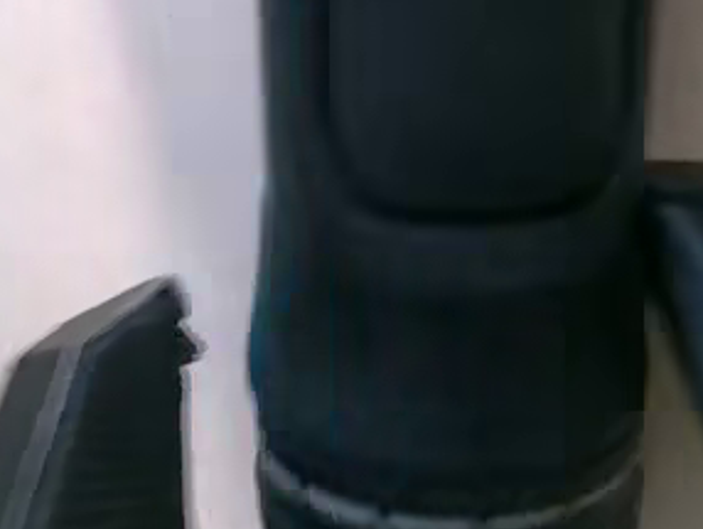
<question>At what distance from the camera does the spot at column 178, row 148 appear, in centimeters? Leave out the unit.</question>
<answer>13.4</answer>
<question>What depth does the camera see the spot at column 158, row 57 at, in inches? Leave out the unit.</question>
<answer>5.1</answer>
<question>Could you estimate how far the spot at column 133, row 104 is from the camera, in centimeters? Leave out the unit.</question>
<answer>13.6</answer>
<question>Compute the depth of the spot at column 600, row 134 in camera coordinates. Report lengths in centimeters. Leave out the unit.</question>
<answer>8.3</answer>
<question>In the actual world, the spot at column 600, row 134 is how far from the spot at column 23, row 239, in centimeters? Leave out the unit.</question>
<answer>10.6</answer>
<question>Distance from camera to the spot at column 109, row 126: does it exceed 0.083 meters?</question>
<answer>yes</answer>
